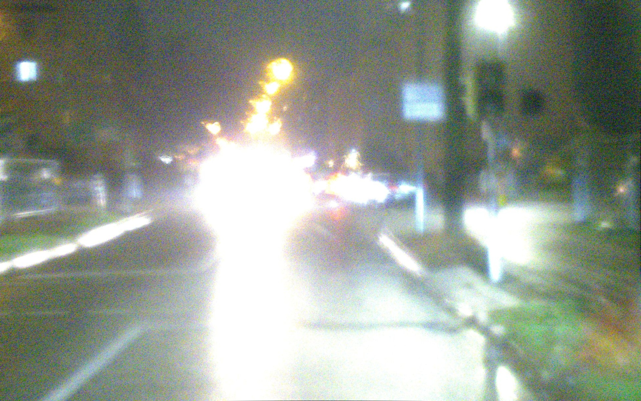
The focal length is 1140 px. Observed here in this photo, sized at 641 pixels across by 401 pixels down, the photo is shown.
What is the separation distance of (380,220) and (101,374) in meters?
17.0

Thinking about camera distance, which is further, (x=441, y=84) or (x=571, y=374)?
(x=441, y=84)

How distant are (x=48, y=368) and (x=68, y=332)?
2084 millimetres

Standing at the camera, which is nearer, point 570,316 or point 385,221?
point 570,316

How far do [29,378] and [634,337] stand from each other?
14.5ft

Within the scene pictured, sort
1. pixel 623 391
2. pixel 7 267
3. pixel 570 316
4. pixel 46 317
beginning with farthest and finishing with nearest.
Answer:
1. pixel 7 267
2. pixel 46 317
3. pixel 570 316
4. pixel 623 391

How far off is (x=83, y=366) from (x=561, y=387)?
12.0 ft

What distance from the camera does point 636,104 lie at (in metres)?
7.93

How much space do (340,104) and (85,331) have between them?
14.7 metres

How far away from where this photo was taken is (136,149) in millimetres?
37765

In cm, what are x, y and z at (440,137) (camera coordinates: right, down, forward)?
(268, -129, 2514)

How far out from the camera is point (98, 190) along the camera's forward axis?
1465 inches

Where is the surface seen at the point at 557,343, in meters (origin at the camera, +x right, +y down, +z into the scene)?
(1.93, 1.18, 9.24)

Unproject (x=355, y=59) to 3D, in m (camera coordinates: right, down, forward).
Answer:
(0.81, -2.99, 25.14)

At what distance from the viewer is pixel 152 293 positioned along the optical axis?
1449 centimetres

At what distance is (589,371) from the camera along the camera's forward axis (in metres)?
8.07

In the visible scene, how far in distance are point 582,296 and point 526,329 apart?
1.50 m

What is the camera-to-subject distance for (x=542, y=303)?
37.8 feet

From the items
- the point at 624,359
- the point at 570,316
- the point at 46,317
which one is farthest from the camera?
the point at 46,317

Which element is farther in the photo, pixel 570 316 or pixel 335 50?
pixel 335 50

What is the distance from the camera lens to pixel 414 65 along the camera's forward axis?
25.1 m

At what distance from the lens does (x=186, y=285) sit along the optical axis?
49.8ft

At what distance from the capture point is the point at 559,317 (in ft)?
35.0
